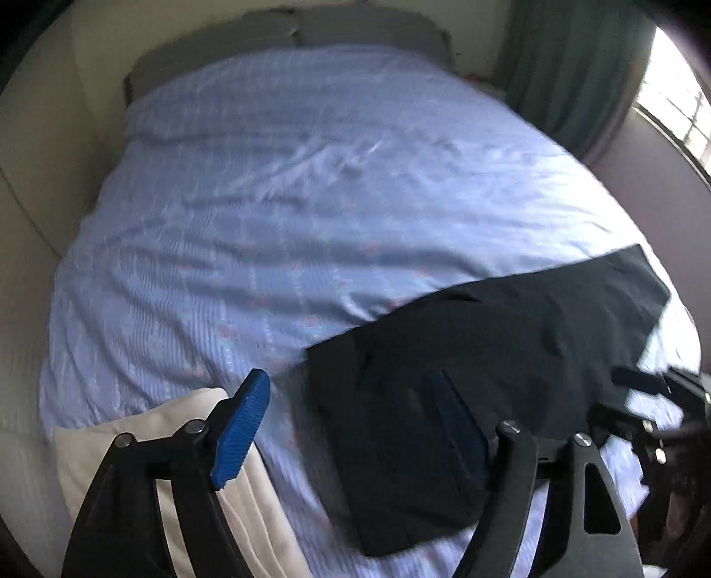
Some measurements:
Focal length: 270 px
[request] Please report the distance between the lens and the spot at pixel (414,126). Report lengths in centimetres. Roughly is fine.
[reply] 56 centimetres
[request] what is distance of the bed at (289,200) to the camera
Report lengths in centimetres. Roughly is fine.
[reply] 39 centimetres
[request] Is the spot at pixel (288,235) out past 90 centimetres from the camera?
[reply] No
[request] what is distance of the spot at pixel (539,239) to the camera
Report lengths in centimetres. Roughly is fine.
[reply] 39 centimetres
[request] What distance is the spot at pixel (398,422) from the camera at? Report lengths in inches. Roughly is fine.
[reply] 9 inches
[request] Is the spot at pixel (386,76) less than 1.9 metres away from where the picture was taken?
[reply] Yes
